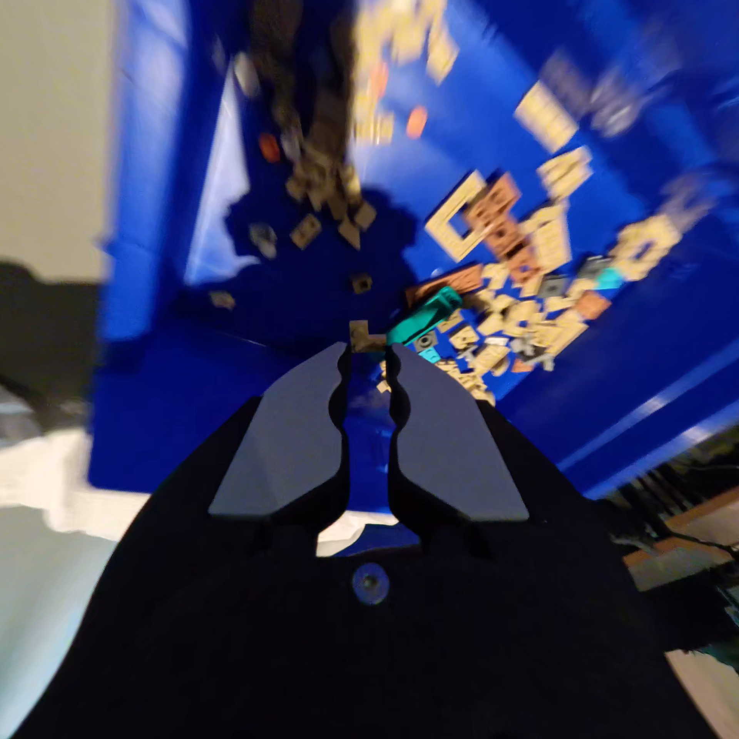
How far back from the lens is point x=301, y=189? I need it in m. 0.148 m
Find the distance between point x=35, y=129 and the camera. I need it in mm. 124 mm
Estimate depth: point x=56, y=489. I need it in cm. 20.7 cm
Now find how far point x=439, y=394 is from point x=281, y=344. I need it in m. 0.139 m
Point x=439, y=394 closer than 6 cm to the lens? no
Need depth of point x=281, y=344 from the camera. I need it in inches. 8.2 in
